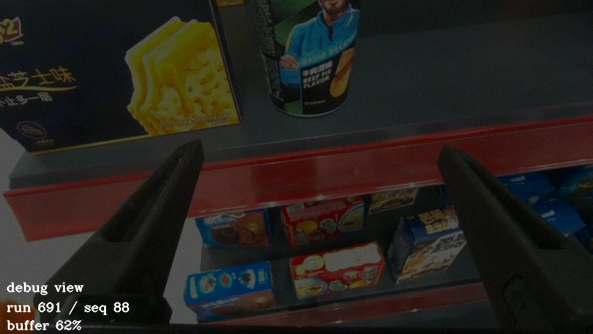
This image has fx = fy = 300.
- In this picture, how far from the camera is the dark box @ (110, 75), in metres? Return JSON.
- {"result_m": 0.18}
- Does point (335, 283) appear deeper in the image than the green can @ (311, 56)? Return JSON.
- {"result": true}
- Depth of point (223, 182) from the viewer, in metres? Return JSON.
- {"result_m": 0.21}
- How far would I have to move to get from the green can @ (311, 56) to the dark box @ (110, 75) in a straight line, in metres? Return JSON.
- {"result_m": 0.12}
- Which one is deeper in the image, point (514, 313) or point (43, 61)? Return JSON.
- {"result": "point (43, 61)"}
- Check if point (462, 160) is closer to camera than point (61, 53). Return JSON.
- {"result": true}
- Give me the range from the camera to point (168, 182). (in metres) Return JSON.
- {"result_m": 0.10}
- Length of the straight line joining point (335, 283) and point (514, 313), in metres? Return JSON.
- {"result_m": 0.43}
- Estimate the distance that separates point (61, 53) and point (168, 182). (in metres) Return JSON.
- {"result_m": 0.13}
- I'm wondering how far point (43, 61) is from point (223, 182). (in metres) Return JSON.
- {"result_m": 0.12}
